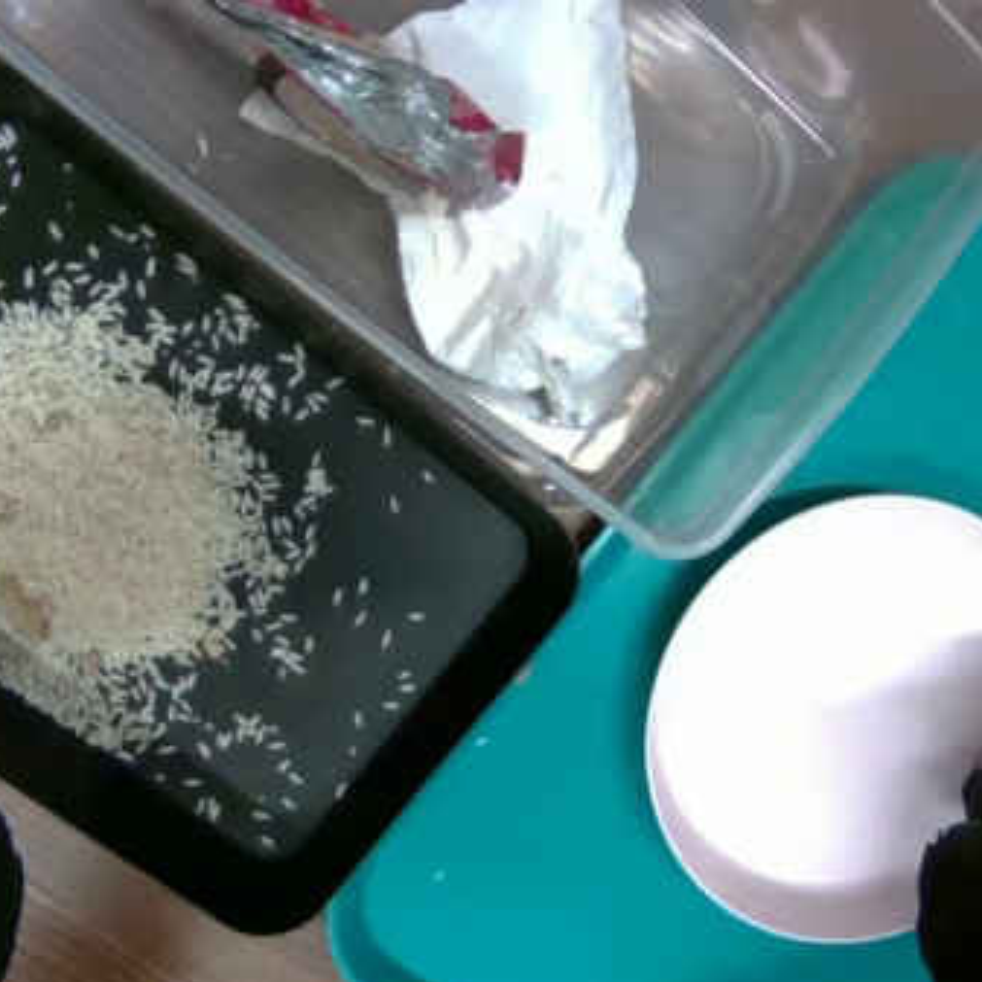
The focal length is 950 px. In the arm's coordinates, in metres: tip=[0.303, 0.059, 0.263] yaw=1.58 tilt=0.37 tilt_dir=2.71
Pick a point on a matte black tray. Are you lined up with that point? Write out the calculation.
Matte black tray: pixel (429, 555)
Spot straight below the gripper: (358, 527)
Error right in the picture ≈ 0.027 m
Error up in the picture ≈ -0.011 m
Picture right, in the arm's axes = (cos(yaw), sin(yaw)) = (cos(1.58), sin(1.58)) = (-0.009, 1.000)
Picture up, in the arm's axes = (-sin(yaw), cos(yaw)) = (-1.000, -0.009)
Move = error right × picture right + error up × picture up = 0.027 × (-0.009, 1.000) + (-0.011) × (-1.000, -0.009) = (0.011, 0.027) m
Goal = tip + move = (0.303, 0.059) + (0.011, 0.027) = (0.314, 0.086) m
Length of the move = √(0.011² + 0.027²) = 0.029 m
Lined up (within 0.02 m)? 0.029 ≥ 0.02, so no
